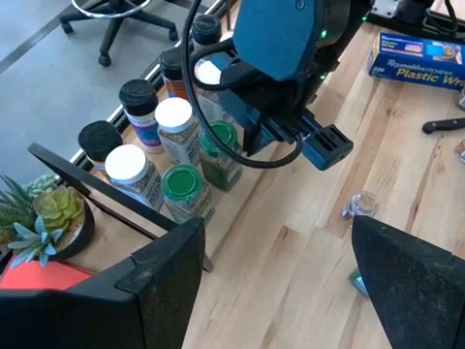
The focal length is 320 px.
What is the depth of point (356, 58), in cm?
63.1
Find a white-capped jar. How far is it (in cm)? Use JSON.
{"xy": [132, 171], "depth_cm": 34.0}
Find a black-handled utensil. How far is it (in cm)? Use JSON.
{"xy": [452, 124], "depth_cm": 54.4}
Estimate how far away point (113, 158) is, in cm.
34.5
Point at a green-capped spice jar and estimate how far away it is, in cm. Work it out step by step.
Pixel: (185, 189)
Endpoints: (164, 201), (209, 189)
Span in pixels = √((209 − 164)² + (201 − 189)²) = 47 px
Real span ≈ 5.1 cm
Distance = focal length × real span ÷ span in pixels = 320 × 5.1 ÷ 47 = 34.7 cm
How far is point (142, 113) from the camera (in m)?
0.388
